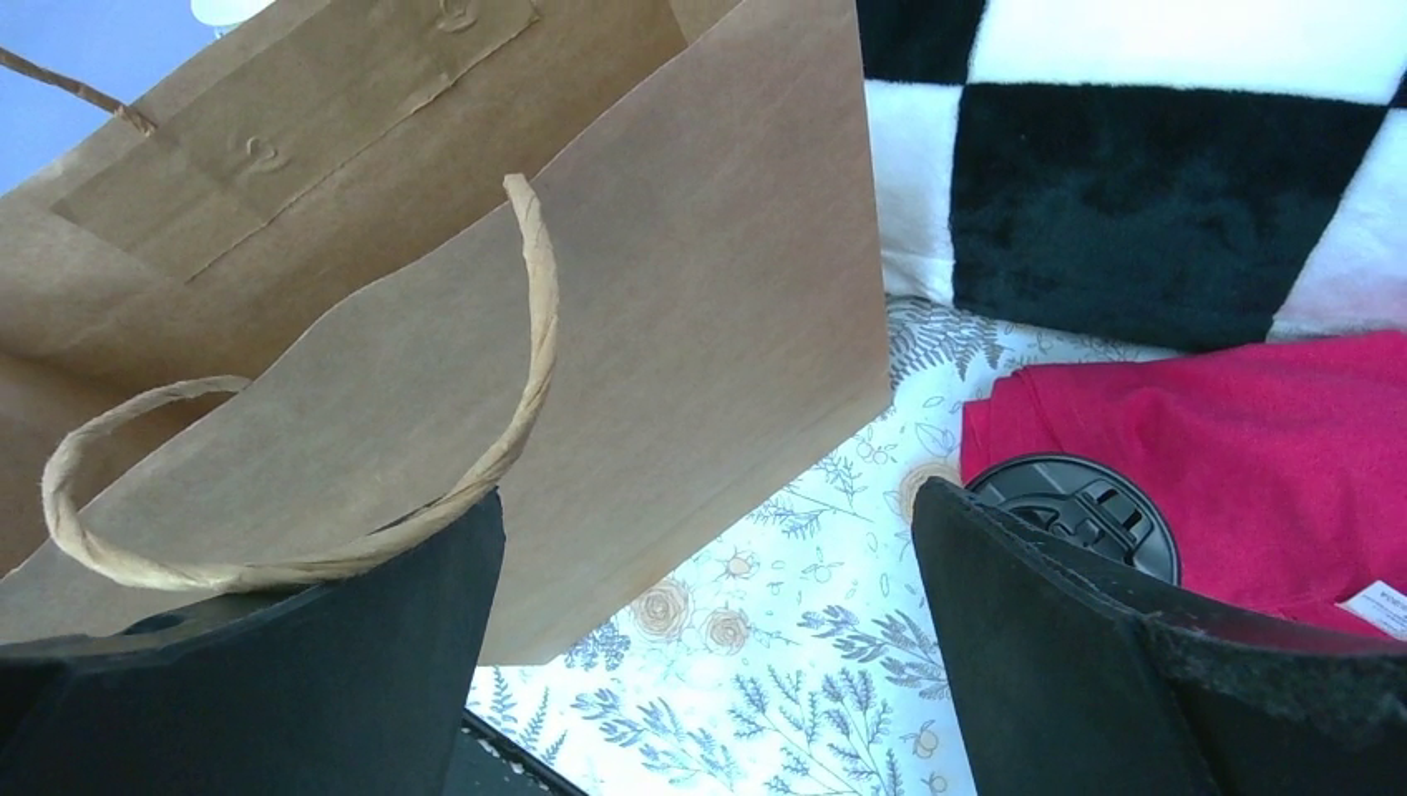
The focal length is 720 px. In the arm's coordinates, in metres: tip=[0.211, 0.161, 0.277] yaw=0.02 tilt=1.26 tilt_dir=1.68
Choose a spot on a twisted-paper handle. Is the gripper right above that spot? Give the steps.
Twisted-paper handle: at (218, 579)
Spot straight below the gripper: (849, 614)
Offset right in the picture ≈ -0.043 m
Offset up in the picture ≈ -0.024 m (measured in the arm's xy plane; from this camera angle, the point appears above the landing spot)
Picture right, in the arm's axes = (cos(yaw), sin(yaw)) = (cos(0.02), sin(0.02)) = (1.000, 0.020)
Picture up, in the arm's axes = (-sin(yaw), cos(yaw)) = (-0.020, 1.000)
Move = offset right × picture right + offset up × picture up = -0.043 × (1.000, 0.020) + (-0.024) × (-0.020, 1.000) = (-0.043, -0.025) m
New position = tip + move = (0.211, 0.161) + (-0.043, -0.025) = (0.168, 0.136) m
Length of the move = √((-0.043)² + (-0.025)²) = 0.050 m
Lined up (within 0.02 m)? 0.050 ≥ 0.02, so no
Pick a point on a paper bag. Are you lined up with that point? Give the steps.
Paper bag: at (705, 194)
Spot straight below the gripper: (849, 614)
Offset right in the picture ≈ -0.002 m
Offset up in the picture ≈ 0.084 m
Picture right, in the arm's axes = (cos(yaw), sin(yaw)) = (cos(0.02), sin(0.02)) = (1.000, 0.020)
Picture up, in the arm's axes = (-sin(yaw), cos(yaw)) = (-0.020, 1.000)
Move = offset right × picture right + offset up × picture up = -0.002 × (1.000, 0.020) + 0.084 × (-0.020, 1.000) = (-0.004, 0.084) m
New position = tip + move = (0.211, 0.161) + (-0.004, 0.084) = (0.207, 0.245) m
Length of the move = √((-0.004)² + 0.084²) = 0.084 m
Lined up (within 0.02 m)? 0.084 ≥ 0.02, so no
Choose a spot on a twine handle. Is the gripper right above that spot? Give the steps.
Twine handle: at (133, 115)
Spot straight below the gripper: (849, 614)
Offset right in the picture ≈ -0.157 m
Offset up in the picture ≈ 0.112 m
Picture right, in the arm's axes = (cos(yaw), sin(yaw)) = (cos(0.02), sin(0.02)) = (1.000, 0.020)
Picture up, in the arm's axes = (-sin(yaw), cos(yaw)) = (-0.020, 1.000)
Move = offset right × picture right + offset up × picture up = -0.157 × (1.000, 0.020) + 0.112 × (-0.020, 1.000) = (-0.159, 0.109) m
New position = tip + move = (0.211, 0.161) + (-0.159, 0.109) = (0.052, 0.270) m
Length of the move = √((-0.159)² + 0.109²) = 0.193 m
Lined up (within 0.02 m)? 0.193 ≥ 0.02, so no
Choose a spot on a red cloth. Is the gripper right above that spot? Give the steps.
Red cloth: at (1253, 431)
Spot straight below the gripper: (849, 614)
Offset right in the picture ≈ 0.186 m
Offset up in the picture ≈ 0.064 m
Picture right, in the arm's axes = (cos(yaw), sin(yaw)) = (cos(0.02), sin(0.02)) = (1.000, 0.020)
Picture up, in the arm's axes = (-sin(yaw), cos(yaw)) = (-0.020, 1.000)
Move = offset right × picture right + offset up × picture up = 0.186 × (1.000, 0.020) + 0.064 × (-0.020, 1.000) = (0.185, 0.068) m
New position = tip + move = (0.211, 0.161) + (0.185, 0.068) = (0.396, 0.229) m
Length of the move = √(0.185² + 0.068²) = 0.197 m
Lined up (within 0.02 m)? 0.197 ≥ 0.02, so no
